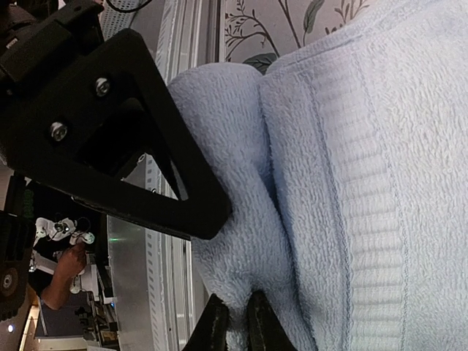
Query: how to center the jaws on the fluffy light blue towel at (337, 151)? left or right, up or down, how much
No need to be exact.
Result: 3cm to the right / 6cm up
